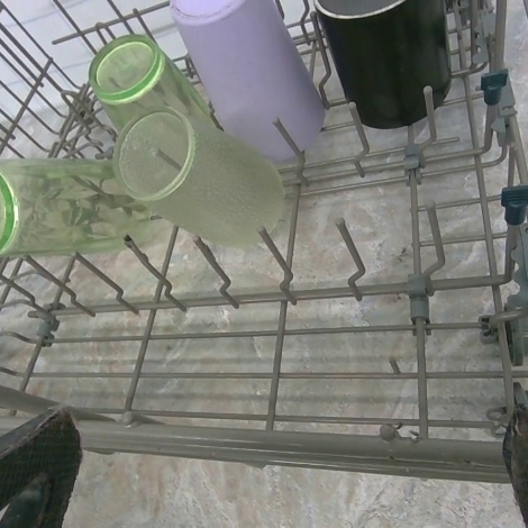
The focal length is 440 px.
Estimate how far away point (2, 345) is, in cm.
42.9
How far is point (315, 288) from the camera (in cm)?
33.8
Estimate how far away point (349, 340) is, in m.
0.305
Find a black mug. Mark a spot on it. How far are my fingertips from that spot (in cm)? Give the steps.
Where the fingertips would meet: at (291, 430), depth ≈ 9.5 cm
Black mug: at (388, 45), depth ≈ 27.2 cm
Forward = object depth - fingertip depth = 27.2 - 9.5 = 17.7 cm
Right of the fingertips ≈ 6.4 cm
Down from the fingertips ≈ -17.5 cm
Straight-line distance = sqrt(forward^2 + right^2 + down^2) = sqrt(17.7^2 + 6.4^2 + (-17.5)^2) = 25.7 cm
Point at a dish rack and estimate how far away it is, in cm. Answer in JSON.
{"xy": [336, 292], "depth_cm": 30.6}
